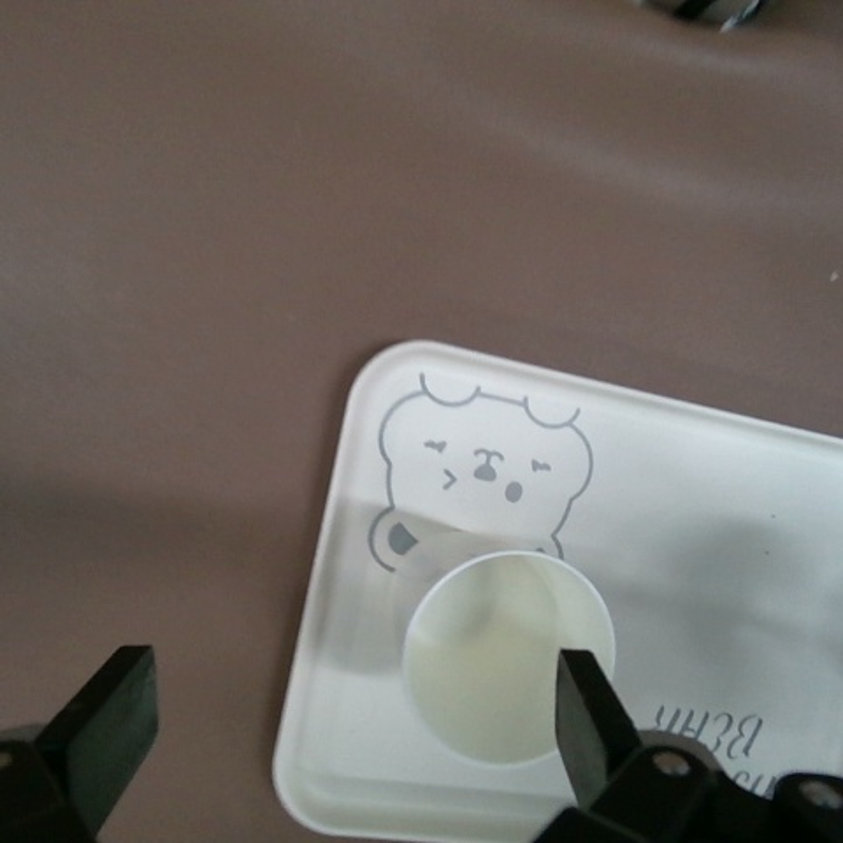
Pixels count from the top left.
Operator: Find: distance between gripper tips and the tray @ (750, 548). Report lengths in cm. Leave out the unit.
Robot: 25.4
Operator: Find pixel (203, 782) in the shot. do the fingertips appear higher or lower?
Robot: higher
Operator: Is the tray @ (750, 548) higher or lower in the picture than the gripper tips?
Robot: higher
